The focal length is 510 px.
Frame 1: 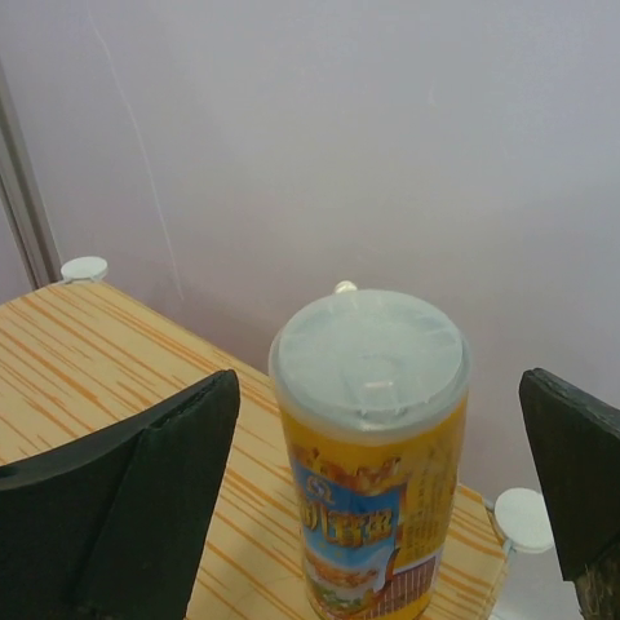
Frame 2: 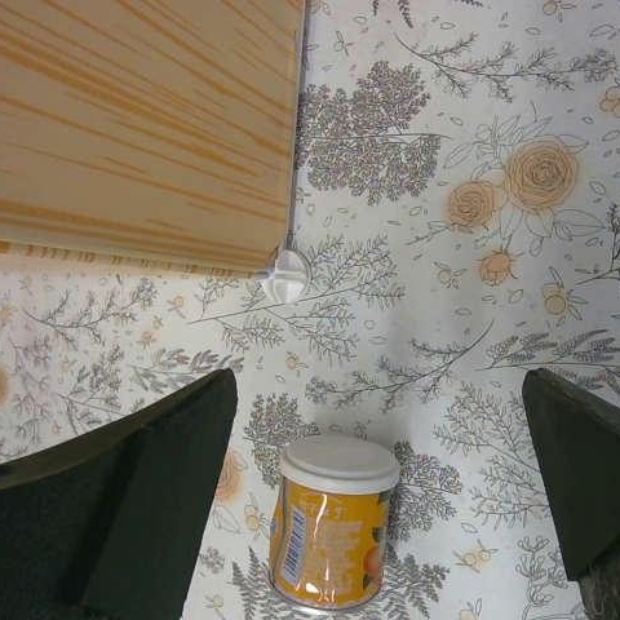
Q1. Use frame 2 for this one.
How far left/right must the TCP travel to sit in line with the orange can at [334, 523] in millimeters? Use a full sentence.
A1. Lining my fingers up with the orange can at [334, 523] takes a sideways move of 24 mm to the left.

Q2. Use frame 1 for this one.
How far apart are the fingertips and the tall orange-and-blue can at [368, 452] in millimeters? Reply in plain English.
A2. Distance from the fingertips to the tall orange-and-blue can at [368, 452]: 23 mm.

